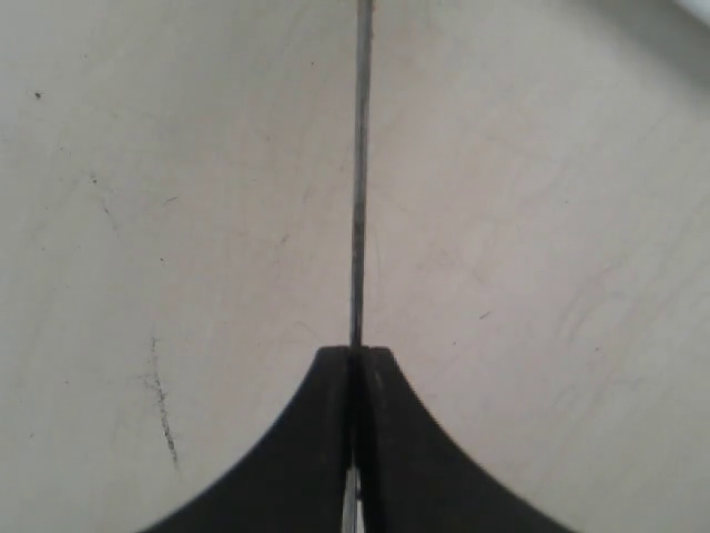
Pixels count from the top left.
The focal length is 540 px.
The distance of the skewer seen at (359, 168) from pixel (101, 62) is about 10cm.
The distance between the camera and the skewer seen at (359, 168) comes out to 20cm.
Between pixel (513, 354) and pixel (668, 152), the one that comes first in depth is pixel (668, 152).
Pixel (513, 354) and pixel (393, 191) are 8cm apart.
